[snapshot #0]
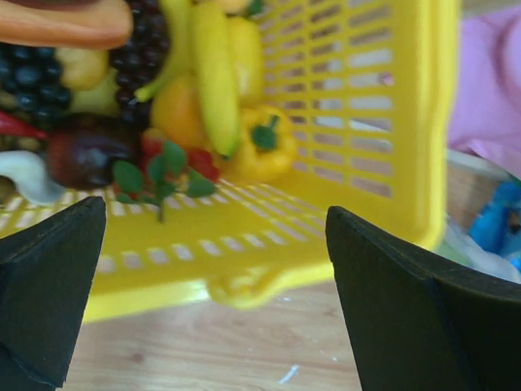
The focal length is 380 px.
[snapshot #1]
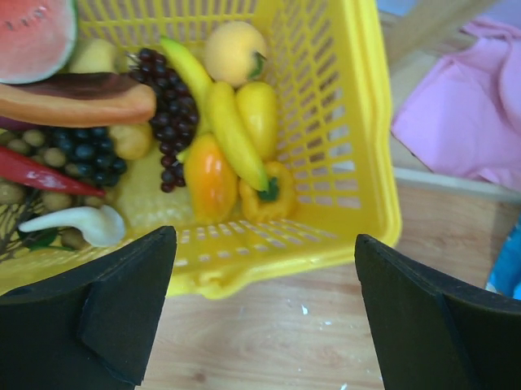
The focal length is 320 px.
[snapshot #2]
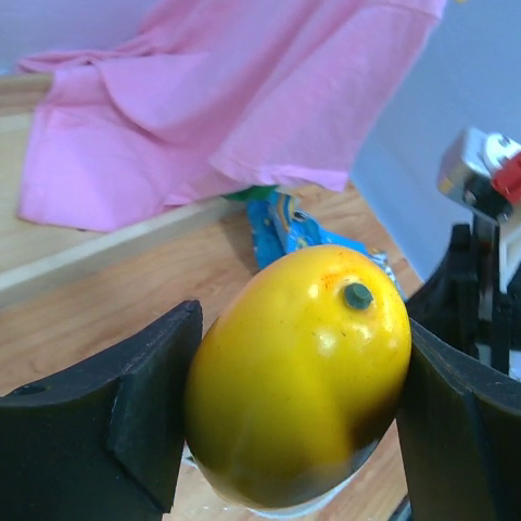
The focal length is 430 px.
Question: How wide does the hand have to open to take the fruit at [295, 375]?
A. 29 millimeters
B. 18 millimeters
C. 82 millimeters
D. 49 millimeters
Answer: D

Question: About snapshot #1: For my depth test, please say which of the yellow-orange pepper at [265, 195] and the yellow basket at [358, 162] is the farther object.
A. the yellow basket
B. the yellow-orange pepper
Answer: B

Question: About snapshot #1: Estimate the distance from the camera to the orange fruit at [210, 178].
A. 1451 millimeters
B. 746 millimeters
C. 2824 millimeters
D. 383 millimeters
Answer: D

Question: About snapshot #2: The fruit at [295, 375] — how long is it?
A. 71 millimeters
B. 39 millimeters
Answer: A

